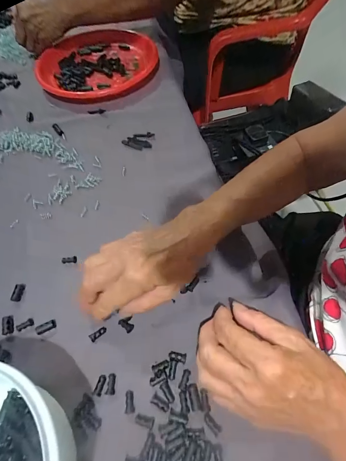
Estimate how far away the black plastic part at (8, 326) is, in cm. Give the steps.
Edge pixels: (7, 315), (8, 335)
Real size ≈ 2.1 cm
Size in pixels = √((8 − 7)² + (335 − 315)²) = 20 px
Focal length ≈ 280 px
Distance = focal length × real size ÷ size in pixels = 280 × 2.1 ÷ 20 = 29.4 cm
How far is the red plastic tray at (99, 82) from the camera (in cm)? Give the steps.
Edge pixels: (35, 77), (158, 53)
Real size ≈ 23.3 cm
Size in pixels = √((158 − 35)² + (77 − 53)²) = 125 px
Distance = focal length × real size ÷ size in pixels = 280 × 23.3 ÷ 125 = 52.2 cm
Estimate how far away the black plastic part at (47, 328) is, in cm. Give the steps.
Edge pixels: (35, 332), (56, 322)
Real size ≈ 2.3 cm
Size in pixels = √((56 − 35)² + (332 − 322)²) = 23 px
Distance = focal length × real size ÷ size in pixels = 280 × 2.3 ÷ 23 = 28.0 cm
